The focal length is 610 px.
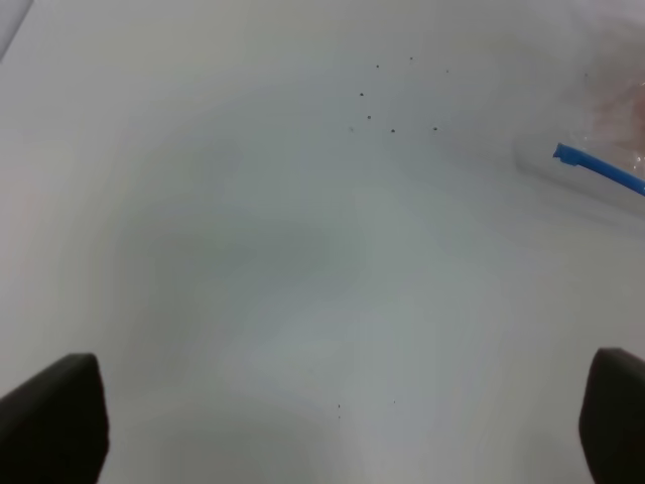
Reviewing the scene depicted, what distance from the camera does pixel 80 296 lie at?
355 millimetres

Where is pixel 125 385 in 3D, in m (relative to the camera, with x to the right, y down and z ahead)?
(-0.035, 0.024, 0.105)

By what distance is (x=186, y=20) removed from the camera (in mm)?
477

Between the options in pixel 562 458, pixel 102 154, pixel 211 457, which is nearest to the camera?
pixel 562 458

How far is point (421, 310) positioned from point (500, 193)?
0.102m

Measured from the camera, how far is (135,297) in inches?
13.98

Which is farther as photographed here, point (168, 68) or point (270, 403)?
point (168, 68)

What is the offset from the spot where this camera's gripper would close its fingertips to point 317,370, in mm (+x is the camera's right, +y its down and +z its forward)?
(-9, 38, 210)

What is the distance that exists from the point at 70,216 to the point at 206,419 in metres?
0.159

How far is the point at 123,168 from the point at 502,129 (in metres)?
0.257

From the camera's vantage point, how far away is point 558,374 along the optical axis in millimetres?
108

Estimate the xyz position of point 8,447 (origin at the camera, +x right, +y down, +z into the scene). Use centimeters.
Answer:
(-4.5, 2.8, 8.7)

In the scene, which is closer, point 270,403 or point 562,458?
point 562,458

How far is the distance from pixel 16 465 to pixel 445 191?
13.43 inches

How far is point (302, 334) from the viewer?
0.344 m

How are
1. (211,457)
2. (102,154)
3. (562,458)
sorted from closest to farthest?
(562,458) → (211,457) → (102,154)

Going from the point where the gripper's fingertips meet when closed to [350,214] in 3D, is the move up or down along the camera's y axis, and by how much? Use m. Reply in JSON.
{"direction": "up", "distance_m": 0.050}

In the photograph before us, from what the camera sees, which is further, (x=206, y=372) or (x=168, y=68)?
(x=168, y=68)

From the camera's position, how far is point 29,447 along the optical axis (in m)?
0.090

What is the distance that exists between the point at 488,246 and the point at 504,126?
0.100 metres

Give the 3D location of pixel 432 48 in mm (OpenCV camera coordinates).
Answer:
(79, -149, 464)

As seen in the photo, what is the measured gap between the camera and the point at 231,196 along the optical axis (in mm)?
393

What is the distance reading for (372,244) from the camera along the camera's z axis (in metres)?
0.376

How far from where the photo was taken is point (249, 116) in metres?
0.428

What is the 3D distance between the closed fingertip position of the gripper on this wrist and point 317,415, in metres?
0.206

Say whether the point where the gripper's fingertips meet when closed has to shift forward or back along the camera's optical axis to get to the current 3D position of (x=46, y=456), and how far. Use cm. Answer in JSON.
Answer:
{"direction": "back", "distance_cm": 3.8}

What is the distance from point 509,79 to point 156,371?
1.038ft
